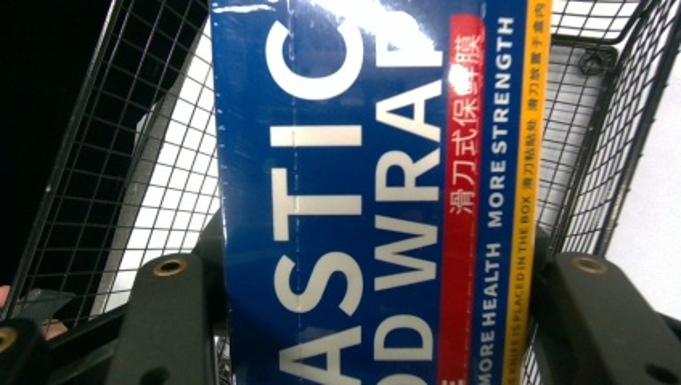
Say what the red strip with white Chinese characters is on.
the blue food wrap box
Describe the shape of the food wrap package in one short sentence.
It is a long rectangular box.
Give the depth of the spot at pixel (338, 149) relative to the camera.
6.3 centimetres.
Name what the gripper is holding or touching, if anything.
a blue box of plastic food wrap
